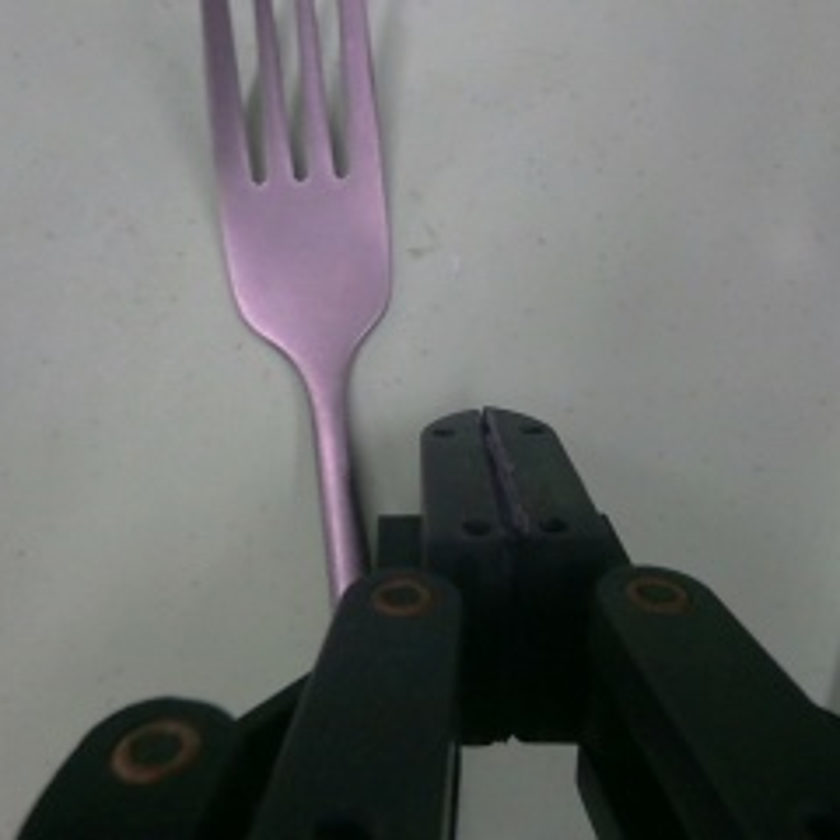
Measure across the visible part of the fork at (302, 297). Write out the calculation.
Physical size ≈ 2.2 cm
Edge pixels: (239, 304), (389, 288)
Apparent size = √((389 - 239)² + (304 - 288)²) = 151 px
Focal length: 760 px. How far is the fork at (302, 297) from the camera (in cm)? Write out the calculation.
Depth = focal length × physical size / apparent size = 760 × 2.2 / 151 = 11.1 cm
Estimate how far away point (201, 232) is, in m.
0.112
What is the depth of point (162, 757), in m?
0.053
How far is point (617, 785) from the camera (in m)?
0.069
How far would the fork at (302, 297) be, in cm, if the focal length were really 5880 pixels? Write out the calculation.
Depth = focal length × physical size / apparent size = 5880 × 2.2 / 151 = 85.7 cm
